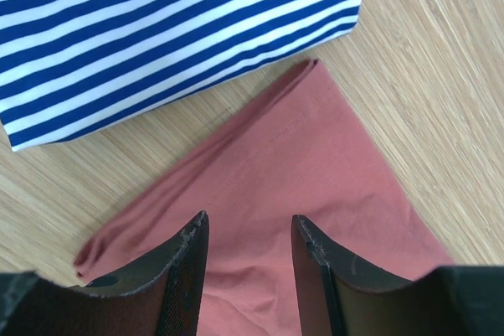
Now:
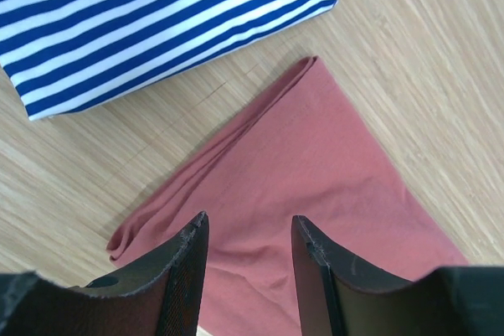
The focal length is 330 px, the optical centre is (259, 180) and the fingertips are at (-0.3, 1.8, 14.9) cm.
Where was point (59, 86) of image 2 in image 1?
[46, 115]
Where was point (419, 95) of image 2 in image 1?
[438, 123]
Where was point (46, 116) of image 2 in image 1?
[30, 147]
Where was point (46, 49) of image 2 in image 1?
[33, 74]
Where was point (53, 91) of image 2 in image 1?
[38, 121]
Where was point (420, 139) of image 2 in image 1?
[437, 170]
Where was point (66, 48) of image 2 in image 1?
[55, 73]
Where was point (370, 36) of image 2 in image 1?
[390, 60]
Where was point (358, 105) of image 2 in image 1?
[372, 132]
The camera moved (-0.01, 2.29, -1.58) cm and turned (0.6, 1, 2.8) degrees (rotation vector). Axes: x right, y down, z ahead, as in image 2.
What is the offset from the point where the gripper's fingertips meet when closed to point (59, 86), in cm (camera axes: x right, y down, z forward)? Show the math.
Same point in image 1: (46, 115)
Lens distortion: small
Without the rotation = (46, 115) rotated by (-0.6, -1, -2.8) degrees = (35, 129)
Disparity in y = 129 - 86 = 43 px
Pixels from centre = 129 - 180 = -51 px
Depth = (focal length * move down - pixels from centre * move ahead) / disparity = (330 * 2.29 - (-51) * (-1.58)) / 43 = (755.7 - 80.58) / 43 = 675.12 / 43 = 15.7 cm
Right of the camera = (x - centre x) * depth / focal length = (59 - 259) * 15.7 / 330 = -9.5 cm
Down from the camera = (y - centre y) * depth / focal length = (86 - 180) * 15.7 / 330 = -4.5 cm
Offset = (right, down, depth) - fingertips = (-9.5, -4.5, 15.7) - (-0.3, 1.8, 14.9) = (-9.2, -6.3, 0.8) cm
If I closed now, would that point be between the fingertips? no
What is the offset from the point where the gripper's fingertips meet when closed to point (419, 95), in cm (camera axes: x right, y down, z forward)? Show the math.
Same point in image 1: (438, 123)
Lens distortion: small
Without the rotation = (438, 123) rotated by (-0.6, -1, -2.8) degrees = (427, 119)
Disparity in y = 119 - 95 = 24 px
Pixels from centre = 119 - 180 = -61 px
Depth = (focal length * move down - pixels from centre * move ahead) / disparity = (330 * 2.29 - (-61) * (-1.58)) / 24 = (755.7 - 96.38) / 24 = 659.32 / 24 = 27.5 cm
Right of the camera = (x - centre x) * depth / focal length = (419 - 259) * 27.5 / 330 = 13.3 cm
Down from the camera = (y - centre y) * depth / focal length = (95 - 180) * 27.5 / 330 = -7.1 cm
Offset = (right, down, depth) - fingertips = (13.3, -7.1, 27.5) - (-0.3, 1.8, 14.9) = (13.6, -8.9, 12.6) cm
If I closed now, would that point be between the fingertips? no
